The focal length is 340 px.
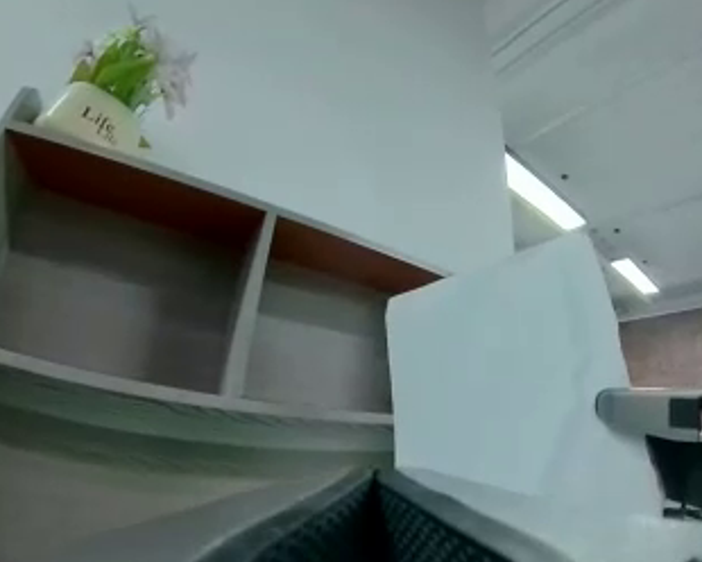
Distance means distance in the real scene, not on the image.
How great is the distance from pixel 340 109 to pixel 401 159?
6.58 inches

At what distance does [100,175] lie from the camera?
333 mm

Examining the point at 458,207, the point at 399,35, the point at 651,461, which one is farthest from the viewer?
the point at 399,35

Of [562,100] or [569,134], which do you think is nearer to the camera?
[562,100]

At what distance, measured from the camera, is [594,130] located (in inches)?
79.57

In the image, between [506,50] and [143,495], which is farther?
[506,50]

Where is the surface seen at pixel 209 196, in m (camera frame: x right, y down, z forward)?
(-0.156, -0.094, 0.361)

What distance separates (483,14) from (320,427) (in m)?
1.867

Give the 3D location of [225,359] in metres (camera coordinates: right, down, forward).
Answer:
(-0.148, 0.090, 0.383)

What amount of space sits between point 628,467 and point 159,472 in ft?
1.571

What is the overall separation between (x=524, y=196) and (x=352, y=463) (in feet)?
7.897

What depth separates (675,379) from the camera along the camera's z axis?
334.8cm

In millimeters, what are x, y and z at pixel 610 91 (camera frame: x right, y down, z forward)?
(1622, -1238, 1696)

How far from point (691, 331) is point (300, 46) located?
5411 millimetres

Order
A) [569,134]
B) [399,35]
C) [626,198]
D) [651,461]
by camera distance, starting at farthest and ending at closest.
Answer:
1. [626,198]
2. [569,134]
3. [399,35]
4. [651,461]

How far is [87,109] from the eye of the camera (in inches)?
11.98

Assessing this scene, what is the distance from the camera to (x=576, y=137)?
2.121 metres

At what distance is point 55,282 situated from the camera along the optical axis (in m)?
0.355

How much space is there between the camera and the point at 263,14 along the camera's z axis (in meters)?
0.640

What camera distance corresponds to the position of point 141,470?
0.348m

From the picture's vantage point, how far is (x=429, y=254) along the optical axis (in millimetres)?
687

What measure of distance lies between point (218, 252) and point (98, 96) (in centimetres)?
24.9

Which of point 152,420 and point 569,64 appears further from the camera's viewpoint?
point 569,64
